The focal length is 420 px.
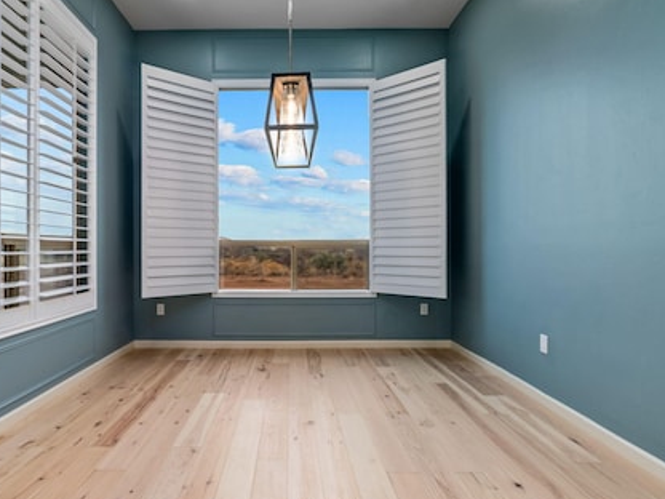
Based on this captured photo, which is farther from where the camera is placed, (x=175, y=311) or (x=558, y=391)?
(x=175, y=311)

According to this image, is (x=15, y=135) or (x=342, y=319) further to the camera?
(x=342, y=319)

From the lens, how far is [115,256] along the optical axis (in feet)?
11.9

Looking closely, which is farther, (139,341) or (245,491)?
(139,341)

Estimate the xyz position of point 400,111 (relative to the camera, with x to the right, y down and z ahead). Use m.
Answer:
(0.60, -1.29, 4.07)

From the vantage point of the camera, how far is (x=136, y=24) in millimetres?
3905

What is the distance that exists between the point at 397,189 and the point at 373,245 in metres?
0.58

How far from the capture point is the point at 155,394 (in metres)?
2.80

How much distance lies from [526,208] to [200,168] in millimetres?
2784

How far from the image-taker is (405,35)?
432 centimetres

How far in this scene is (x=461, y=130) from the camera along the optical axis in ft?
13.4

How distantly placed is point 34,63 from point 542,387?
3748 mm

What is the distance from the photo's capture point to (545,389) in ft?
9.37

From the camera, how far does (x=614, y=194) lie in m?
2.31

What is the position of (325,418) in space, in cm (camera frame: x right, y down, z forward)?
(-6, 100, 252)

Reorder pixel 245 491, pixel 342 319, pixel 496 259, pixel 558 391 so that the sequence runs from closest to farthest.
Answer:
1. pixel 245 491
2. pixel 558 391
3. pixel 496 259
4. pixel 342 319

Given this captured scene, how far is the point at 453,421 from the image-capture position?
2.56 meters

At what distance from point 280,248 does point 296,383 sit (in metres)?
1.63

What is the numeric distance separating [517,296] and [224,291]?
2602 millimetres

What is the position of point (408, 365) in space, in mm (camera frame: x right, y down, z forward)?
(619, 990, 3715)

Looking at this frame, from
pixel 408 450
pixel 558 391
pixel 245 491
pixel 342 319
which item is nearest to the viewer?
pixel 245 491

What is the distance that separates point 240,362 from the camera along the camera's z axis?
3654 millimetres

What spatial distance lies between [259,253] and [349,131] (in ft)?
5.52
